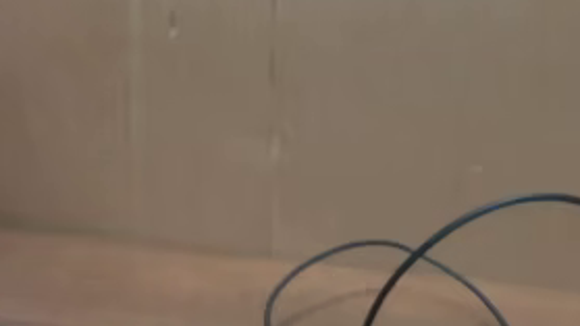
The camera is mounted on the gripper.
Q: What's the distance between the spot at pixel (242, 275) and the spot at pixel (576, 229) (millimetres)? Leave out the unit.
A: 311
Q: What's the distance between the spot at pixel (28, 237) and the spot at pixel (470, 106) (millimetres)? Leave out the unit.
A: 466
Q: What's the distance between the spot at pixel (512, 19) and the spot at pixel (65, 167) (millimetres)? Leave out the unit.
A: 467
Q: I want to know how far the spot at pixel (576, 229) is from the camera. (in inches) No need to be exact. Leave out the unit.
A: 24
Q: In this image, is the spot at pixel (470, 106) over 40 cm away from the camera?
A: Yes
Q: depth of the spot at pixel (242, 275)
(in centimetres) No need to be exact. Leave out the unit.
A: 64
